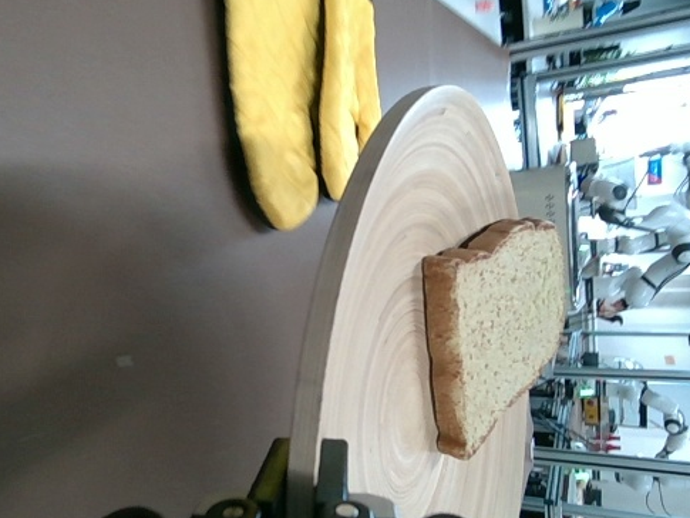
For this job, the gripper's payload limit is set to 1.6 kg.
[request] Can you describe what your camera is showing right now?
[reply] A slice of bread sits on a round, light wooden board next to a yellow oven mitt on a brownish-grey surface, with robot arms and metal frames in the background.
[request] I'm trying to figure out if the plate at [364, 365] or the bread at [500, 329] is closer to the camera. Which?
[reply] plate
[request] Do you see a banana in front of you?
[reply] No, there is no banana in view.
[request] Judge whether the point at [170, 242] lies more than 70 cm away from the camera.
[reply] no
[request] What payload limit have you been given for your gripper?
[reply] My gripper's payload limit is 1.6 kg.
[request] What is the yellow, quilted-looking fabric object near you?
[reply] An oven mitt.
